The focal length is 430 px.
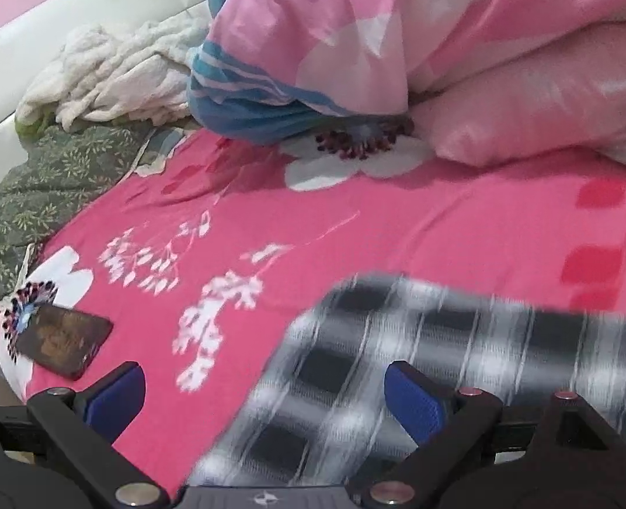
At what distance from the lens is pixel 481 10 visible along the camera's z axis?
0.920 ft

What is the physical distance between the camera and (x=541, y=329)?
23.1 centimetres

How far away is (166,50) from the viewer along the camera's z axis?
0.67 meters

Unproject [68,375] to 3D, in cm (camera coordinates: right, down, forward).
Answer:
(-23.9, 11.9, 37.1)

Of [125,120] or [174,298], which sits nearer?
[174,298]

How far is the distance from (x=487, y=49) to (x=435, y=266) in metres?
0.18

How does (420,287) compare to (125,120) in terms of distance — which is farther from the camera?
(125,120)

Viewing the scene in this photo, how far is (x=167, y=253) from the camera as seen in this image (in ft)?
1.58

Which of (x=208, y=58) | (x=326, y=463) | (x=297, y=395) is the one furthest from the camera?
(x=208, y=58)

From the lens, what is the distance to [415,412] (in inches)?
4.41

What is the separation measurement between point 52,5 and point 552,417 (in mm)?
1080

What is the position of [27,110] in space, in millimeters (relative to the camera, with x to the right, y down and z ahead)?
(-556, -293, 698)

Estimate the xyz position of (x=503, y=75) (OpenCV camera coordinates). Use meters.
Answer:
(0.168, -0.154, 0.333)

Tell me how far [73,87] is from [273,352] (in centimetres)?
68.2

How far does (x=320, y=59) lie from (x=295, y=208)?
0.16 m

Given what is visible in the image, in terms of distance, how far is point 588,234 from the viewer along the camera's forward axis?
0.985ft

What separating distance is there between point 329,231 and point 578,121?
0.26m

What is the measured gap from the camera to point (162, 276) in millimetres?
454

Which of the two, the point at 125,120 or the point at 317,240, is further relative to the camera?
the point at 125,120

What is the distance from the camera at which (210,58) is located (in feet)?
1.30

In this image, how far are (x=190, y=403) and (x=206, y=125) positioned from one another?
0.32 metres

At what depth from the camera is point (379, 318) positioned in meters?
0.28

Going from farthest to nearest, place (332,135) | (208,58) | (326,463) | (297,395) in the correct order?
1. (332,135)
2. (208,58)
3. (297,395)
4. (326,463)
